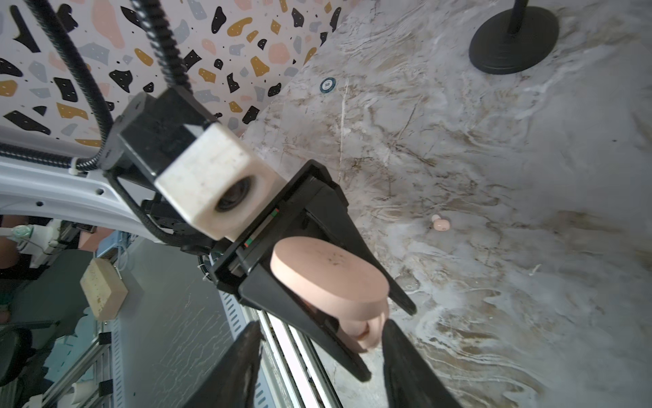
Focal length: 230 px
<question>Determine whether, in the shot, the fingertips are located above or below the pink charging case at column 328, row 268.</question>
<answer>below</answer>
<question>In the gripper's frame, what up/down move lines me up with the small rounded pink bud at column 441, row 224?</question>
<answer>8.9 centimeters down</answer>
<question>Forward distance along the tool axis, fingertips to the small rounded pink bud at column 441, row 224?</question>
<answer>about 21.9 centimeters</answer>
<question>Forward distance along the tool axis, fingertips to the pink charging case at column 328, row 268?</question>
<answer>about 2.1 centimeters</answer>
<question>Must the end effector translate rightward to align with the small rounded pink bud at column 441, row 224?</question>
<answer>yes</answer>
